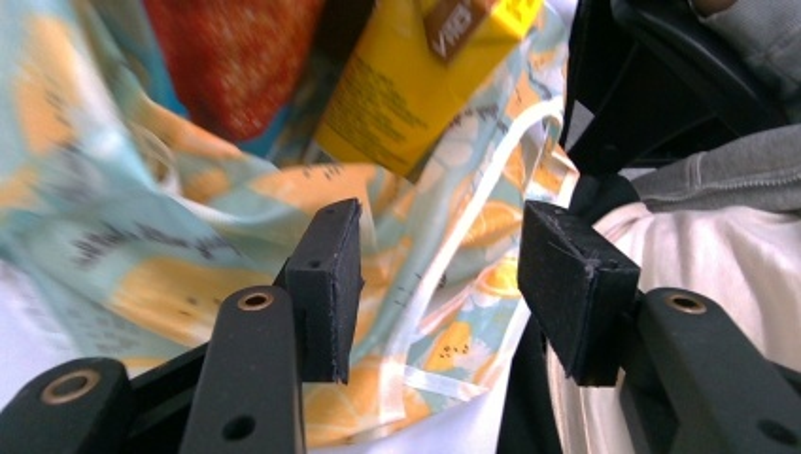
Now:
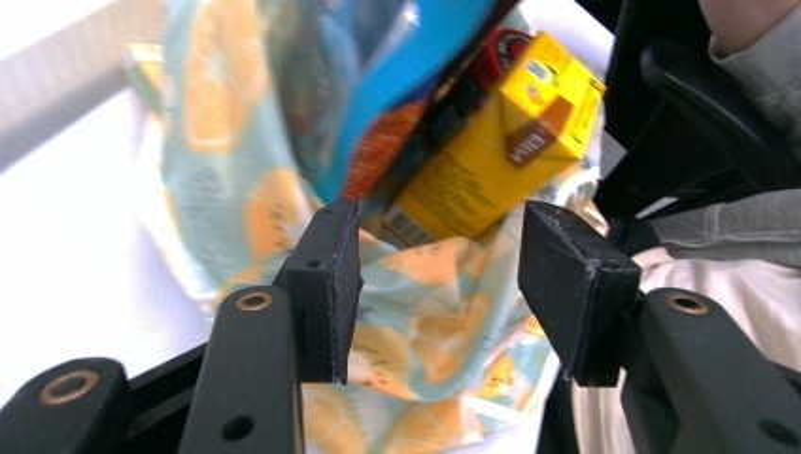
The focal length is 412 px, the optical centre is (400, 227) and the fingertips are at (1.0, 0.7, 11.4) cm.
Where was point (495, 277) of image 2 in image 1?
[420, 213]
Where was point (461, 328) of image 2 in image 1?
[386, 283]
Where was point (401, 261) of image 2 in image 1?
[279, 185]
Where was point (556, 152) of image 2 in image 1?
[489, 31]
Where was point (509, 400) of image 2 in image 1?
[463, 372]
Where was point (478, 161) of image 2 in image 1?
[395, 62]
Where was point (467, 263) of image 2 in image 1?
[394, 204]
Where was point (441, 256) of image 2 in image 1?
[340, 182]
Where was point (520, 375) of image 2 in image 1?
[478, 342]
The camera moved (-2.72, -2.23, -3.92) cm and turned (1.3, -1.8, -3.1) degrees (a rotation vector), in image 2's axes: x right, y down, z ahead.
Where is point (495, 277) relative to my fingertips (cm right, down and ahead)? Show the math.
Same point in image 1: (420, 213)
Lens distortion: small
With the camera's turn undone = (420, 213) rotated by (-1.3, 1.8, 3.1) degrees = (433, 224)
Shift in x = 433 - 495 = -62 px
Pixels from centre = 433 - 400 = 33 px
Depth = (focal length · move right - pixels from centre · move ahead) / shift = (412 · (-2.72) - 33 · (-3.92)) / (-62) = (-1120.64 - (-129.36)) / (-62) = -991.28 / (-62) = 16.0 cm
Right of the camera = (x - centre x) · depth / focal length = (495 - 400) · 16.0 / 412 = 3.7 cm
Down from the camera = (y - centre y) · depth / focal length = (277 - 227) · 16.0 / 412 = 1.9 cm
From the fingertips = (right, down, depth) - fingertips = (3.7, 1.9, 16.0) - (1.0, 0.7, 11.4) = (2.7, 1.2, 4.6) cm
Between the fingers? no
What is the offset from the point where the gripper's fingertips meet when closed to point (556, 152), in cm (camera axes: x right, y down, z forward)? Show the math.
Same point in image 1: (489, 31)
Lens distortion: small
With the camera's turn undone = (489, 31) rotated by (-1.3, 1.8, 3.1) degrees = (512, 46)
Shift in y = 46 - 152 = -106 px
Pixels from centre = 46 - 227 = -181 px
Depth = (focal length · move down - pixels from centre · move ahead) / shift = (412 · (-2.23) - (-181) · (-3.92)) / (-106) = (-918.76 - 709.52) / (-106) = -1628.28 / (-106) = 15.4 cm
Right of the camera = (x - centre x) · depth / focal length = (556 - 400) · 15.4 / 412 = 5.8 cm
Down from the camera = (y - centre y) · depth / focal length = (152 - 227) · 15.4 / 412 = -2.8 cm
From the fingertips = (right, down, depth) - fingertips = (5.8, -2.8, 15.4) - (1.0, 0.7, 11.4) = (4.8, -3.5, 4.0) cm
Between the fingers? no
